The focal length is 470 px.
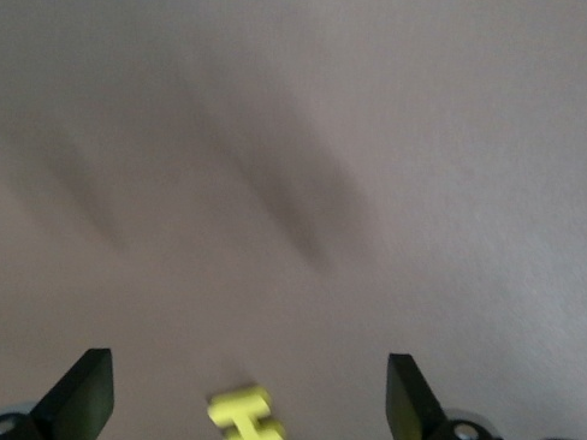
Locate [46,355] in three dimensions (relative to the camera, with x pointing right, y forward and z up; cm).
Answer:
(-13.5, 25.3, -7.4)

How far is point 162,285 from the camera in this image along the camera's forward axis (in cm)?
23.5

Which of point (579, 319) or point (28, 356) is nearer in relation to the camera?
point (579, 319)

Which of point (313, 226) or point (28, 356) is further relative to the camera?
point (28, 356)

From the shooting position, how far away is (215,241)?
226 millimetres

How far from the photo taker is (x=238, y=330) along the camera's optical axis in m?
0.237

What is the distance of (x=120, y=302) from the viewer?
0.240 metres

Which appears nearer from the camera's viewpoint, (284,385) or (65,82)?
(65,82)

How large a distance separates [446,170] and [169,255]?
137 millimetres

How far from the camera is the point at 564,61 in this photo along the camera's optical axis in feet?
0.625

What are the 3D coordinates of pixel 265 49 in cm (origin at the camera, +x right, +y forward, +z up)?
(-1.2, 20.1, 7.5)

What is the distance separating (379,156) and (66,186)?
152 millimetres

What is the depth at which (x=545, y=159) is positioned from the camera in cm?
20.1

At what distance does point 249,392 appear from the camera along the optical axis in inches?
9.65

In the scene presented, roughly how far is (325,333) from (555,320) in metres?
0.106

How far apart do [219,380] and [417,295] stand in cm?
11.1

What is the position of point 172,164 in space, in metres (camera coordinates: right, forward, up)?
(-0.057, 0.218, 0.027)

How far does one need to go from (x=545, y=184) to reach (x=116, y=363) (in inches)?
9.02

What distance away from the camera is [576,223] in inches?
8.13

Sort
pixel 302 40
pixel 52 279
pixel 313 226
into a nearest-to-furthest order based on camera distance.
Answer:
pixel 302 40 → pixel 313 226 → pixel 52 279

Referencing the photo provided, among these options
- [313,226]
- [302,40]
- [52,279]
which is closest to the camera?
[302,40]

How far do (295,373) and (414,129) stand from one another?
0.438 ft

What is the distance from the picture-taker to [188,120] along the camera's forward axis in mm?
212
